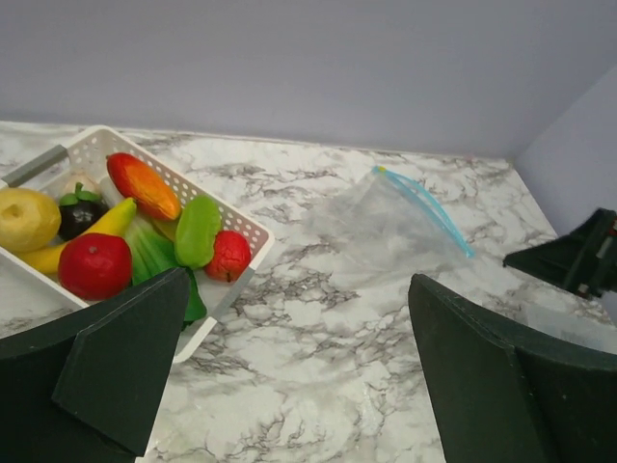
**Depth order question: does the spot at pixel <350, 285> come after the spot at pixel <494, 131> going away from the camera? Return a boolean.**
False

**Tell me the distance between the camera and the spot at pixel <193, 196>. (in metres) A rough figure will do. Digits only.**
0.52

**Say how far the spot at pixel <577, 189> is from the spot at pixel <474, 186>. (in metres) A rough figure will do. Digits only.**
0.23

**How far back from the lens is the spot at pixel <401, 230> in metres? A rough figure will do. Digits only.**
0.71

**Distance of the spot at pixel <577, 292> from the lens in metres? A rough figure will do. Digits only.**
0.44

